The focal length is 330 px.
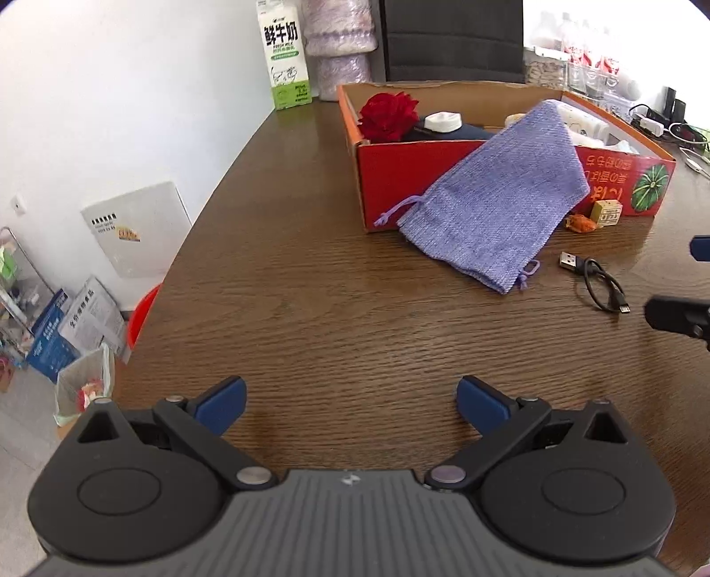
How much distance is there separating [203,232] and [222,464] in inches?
10.40

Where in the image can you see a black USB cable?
(595, 280)

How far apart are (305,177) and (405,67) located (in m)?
0.354

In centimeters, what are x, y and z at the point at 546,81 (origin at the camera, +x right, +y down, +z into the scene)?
(38.2, -42.5, 46.6)

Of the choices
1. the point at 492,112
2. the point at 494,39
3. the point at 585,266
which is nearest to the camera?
the point at 585,266

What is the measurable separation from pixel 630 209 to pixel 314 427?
340 millimetres

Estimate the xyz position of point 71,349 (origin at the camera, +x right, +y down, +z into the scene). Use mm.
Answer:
(-1039, 196, 885)

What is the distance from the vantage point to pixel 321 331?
193mm

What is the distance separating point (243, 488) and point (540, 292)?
0.668 feet

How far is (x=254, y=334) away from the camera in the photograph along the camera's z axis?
0.196m

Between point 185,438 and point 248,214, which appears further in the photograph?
point 248,214

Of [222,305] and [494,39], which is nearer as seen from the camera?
[222,305]

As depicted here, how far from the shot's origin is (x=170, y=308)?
0.220 m

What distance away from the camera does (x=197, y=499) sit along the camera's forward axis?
48 mm

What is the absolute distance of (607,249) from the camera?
213 millimetres

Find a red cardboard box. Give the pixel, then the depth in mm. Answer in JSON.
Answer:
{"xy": [382, 178], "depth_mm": 209}

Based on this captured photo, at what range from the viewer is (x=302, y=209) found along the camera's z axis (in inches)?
11.25

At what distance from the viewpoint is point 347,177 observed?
31.7cm

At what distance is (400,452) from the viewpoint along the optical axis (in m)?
0.140

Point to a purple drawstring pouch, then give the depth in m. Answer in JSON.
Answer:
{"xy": [497, 200], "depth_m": 0.212}
